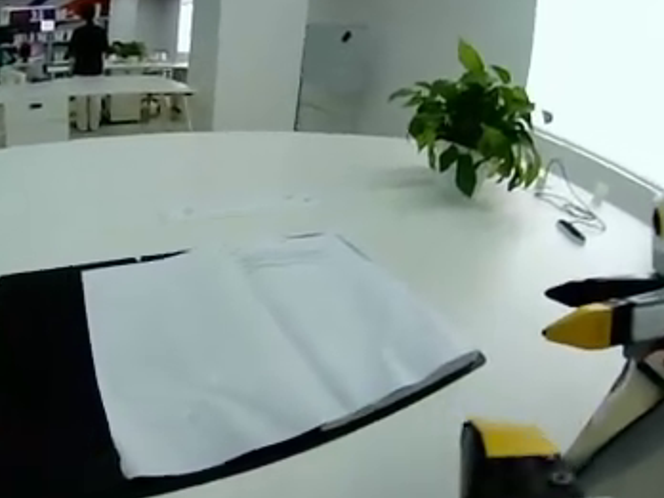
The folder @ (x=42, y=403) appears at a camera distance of twenty-four centimetres.
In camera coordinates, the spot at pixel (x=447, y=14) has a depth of two hundred fifty-five centimetres.
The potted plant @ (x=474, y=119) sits eighty-nine centimetres from the camera.
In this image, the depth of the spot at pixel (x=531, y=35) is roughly two hundred ten centimetres.
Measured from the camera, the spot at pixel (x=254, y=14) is two hundred fifty-five centimetres away.
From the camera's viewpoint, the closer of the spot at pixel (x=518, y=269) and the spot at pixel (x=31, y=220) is the spot at pixel (x=31, y=220).
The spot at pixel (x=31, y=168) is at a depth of sixty-eight centimetres.
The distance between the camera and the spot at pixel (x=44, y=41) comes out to three hundred thirty-six centimetres.
